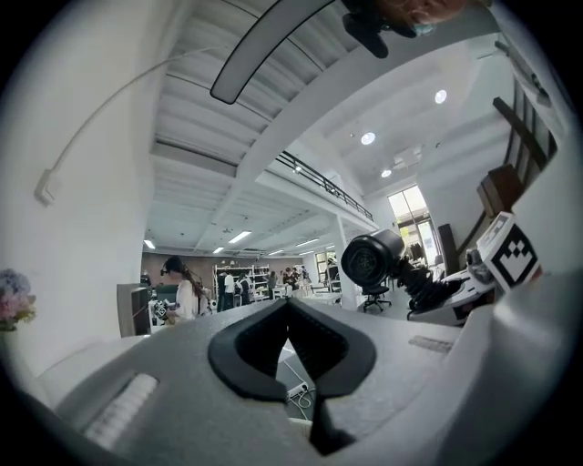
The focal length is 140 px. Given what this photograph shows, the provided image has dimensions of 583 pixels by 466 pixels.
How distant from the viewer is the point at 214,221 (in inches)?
116.83

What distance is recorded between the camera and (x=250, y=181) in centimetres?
177.7

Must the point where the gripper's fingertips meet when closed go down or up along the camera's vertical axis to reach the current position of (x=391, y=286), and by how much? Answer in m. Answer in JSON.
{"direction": "down", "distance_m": 1.885}

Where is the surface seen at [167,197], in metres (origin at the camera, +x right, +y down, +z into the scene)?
(-2.250, -0.635, 2.029)

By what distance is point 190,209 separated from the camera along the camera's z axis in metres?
2.611

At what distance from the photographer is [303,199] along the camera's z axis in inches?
97.63

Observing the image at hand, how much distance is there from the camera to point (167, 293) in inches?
99.92

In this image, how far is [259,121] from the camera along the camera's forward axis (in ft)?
3.941

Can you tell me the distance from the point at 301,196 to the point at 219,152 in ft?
4.945

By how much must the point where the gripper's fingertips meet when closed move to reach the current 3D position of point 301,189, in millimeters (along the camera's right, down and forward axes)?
(220, -825, 2380)

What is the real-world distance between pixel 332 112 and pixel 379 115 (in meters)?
1.388

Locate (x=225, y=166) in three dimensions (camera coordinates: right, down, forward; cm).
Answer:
(-85.3, -88.0, 166.5)

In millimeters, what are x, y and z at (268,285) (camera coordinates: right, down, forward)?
(-797, 2113, 5127)

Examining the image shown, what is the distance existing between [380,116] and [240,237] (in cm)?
534.1

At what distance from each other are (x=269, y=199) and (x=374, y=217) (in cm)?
524.8

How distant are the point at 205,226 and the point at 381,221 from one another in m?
6.747

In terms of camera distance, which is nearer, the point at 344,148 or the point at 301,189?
the point at 301,189

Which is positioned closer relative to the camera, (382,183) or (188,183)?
(188,183)

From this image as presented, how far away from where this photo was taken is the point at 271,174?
2050 millimetres

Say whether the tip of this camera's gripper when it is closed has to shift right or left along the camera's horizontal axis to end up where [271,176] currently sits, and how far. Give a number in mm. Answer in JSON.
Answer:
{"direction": "left", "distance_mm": 282}

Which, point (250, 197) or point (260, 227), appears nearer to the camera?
point (250, 197)

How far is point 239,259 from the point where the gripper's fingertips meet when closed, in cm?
519.6

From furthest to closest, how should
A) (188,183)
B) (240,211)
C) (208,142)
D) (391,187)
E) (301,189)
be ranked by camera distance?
(391,187), (240,211), (301,189), (188,183), (208,142)

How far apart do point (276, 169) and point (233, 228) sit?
2.458 meters

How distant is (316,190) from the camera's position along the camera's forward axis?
2.729 metres

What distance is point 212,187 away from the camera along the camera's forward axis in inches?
83.12

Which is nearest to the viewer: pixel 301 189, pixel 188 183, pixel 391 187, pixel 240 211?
pixel 188 183
